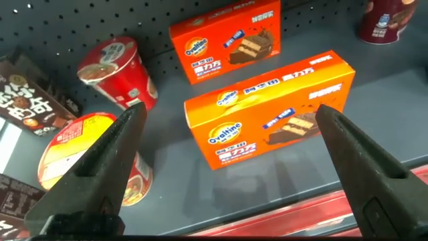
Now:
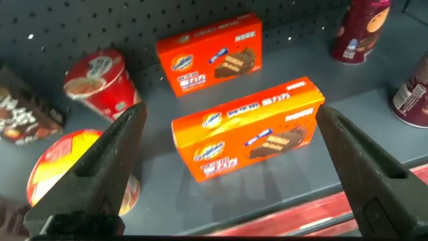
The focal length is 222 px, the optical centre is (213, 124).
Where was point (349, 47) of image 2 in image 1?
[379, 24]
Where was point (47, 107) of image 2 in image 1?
[63, 97]
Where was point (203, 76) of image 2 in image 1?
[218, 62]
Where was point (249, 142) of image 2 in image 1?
[269, 124]
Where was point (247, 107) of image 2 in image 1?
[266, 84]
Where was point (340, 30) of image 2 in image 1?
[368, 6]
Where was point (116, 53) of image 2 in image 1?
[129, 39]
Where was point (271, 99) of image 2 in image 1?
[293, 74]
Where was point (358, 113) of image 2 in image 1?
[391, 95]
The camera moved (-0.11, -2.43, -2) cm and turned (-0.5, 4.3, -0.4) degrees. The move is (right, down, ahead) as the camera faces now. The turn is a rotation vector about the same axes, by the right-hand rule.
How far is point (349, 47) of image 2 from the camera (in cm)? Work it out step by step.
Same point in image 1: (379, 24)
Lens distortion: small
Without the rotation = (379, 24) rotated by (0.5, -4.3, 0.4) degrees = (356, 28)
Shift in y = 28 − 47 = -19 px
Pixels from centre = 28 − 124 = -96 px
Depth = (focal length × move down − pixels from centre × move ahead) ÷ shift = (222 × (-2.43) − (-96) × (-2)) ÷ (-19) = (-539.46 − 192) ÷ (-19) = -731.46 ÷ (-19) = 38.5 cm
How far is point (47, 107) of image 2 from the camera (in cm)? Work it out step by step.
Same point in image 1: (63, 97)
Lens distortion: small
Without the rotation = (63, 97) rotated by (0.5, -4.3, 0.4) degrees = (37, 92)
Shift in y = 92 − 107 = -15 px
Pixels from centre = 92 − 124 = -32 px
Depth = (focal length × move down − pixels from centre × move ahead) ÷ shift = (222 × (-2.43) − (-32) × (-2)) ÷ (-15) = (-539.46 − 64) ÷ (-15) = -603.46 ÷ (-15) = 40.2 cm
